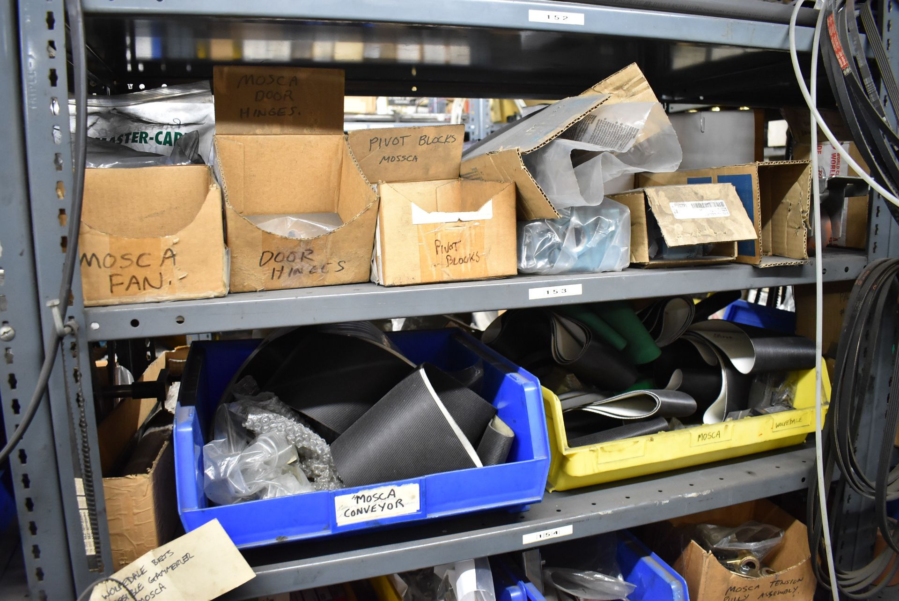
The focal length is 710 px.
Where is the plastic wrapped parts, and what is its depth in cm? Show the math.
Pixel: (576, 241)
Endpoints: (518, 253), (629, 231)
Apparent size = √((629 - 518)² + (253 - 231)²) = 113 px
Real size ≈ 14.1 cm
Depth = focal length × real size / apparent size = 710 × 14.1 / 113 = 88.6 cm
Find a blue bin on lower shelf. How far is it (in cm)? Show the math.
Pixel: (323, 505)
Endpoints: (177, 459), (544, 434)
Apparent size = √((544 - 177)² + (459 - 434)²) = 368 px
Real size ≈ 41.5 cm
Depth = focal length × real size / apparent size = 710 × 41.5 / 368 = 80.1 cm
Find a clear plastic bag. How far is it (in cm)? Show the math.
Pixel: (604, 153)
Endpoints: (538, 181), (671, 124)
Apparent size = √((671 - 538)² + (181 - 124)²) = 145 px
Real size ≈ 17.8 cm
Depth = focal length × real size / apparent size = 710 × 17.8 / 145 = 87.2 cm
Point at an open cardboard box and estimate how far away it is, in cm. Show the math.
Pixel: (290, 176)
Endpoints: (264, 67), (314, 284)
Apparent size = √((314 - 264)² + (284 - 67)²) = 223 px
Real size ≈ 26.8 cm
Depth = focal length × real size / apparent size = 710 × 26.8 / 223 = 85.3 cm
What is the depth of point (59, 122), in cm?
68.0
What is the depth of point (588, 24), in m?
0.796
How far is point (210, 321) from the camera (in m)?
0.732
